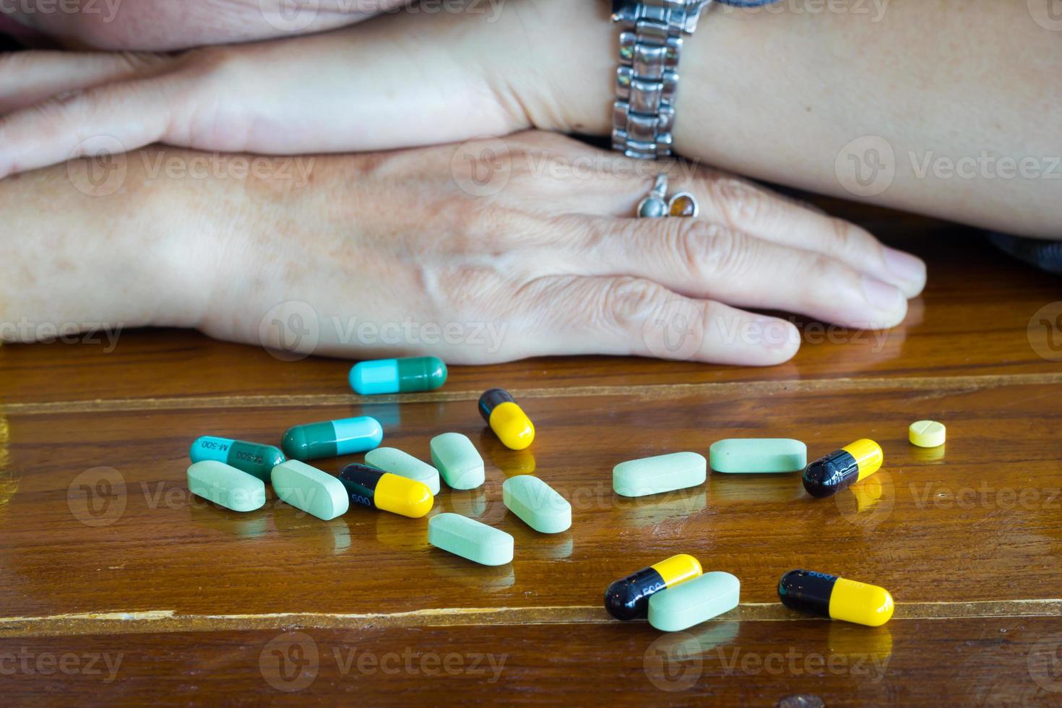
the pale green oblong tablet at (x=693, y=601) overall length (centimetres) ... 1.6
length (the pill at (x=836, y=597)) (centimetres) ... 1.9
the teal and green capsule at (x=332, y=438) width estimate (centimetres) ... 0.7
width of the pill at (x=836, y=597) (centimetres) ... 0.7
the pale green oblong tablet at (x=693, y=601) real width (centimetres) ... 0.7
